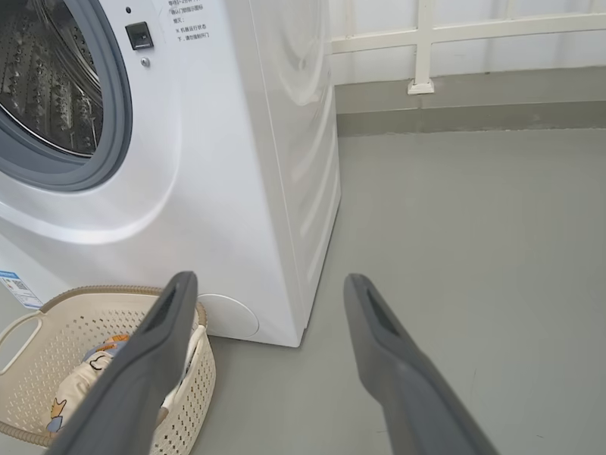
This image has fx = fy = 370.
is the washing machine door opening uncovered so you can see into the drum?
Yes, it's open
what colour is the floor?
The floor is grey.
The spot at (x=71, y=293) and the small blue label seen at (x=16, y=287): which of them is farther from the lens? Return JSON.
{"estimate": "small blue label seen at (x=16, y=287)"}
Is the white railing seen at (x=426, y=26) farther from the camera than the spot at (x=22, y=58), or is it the other way around? Return JSON.
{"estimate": "white railing seen at (x=426, y=26)"}
Work out which of the spot at (x=521, y=422) and the spot at (x=368, y=250) is closer to the camera. Return JSON.
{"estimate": "spot at (x=521, y=422)"}
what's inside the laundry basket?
Some clothes or cloth
Which has the larger depth value, the spot at (x=326, y=169) or the spot at (x=290, y=205)? Return JSON.
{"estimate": "spot at (x=326, y=169)"}
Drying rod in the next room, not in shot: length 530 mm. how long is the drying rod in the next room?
530 mm
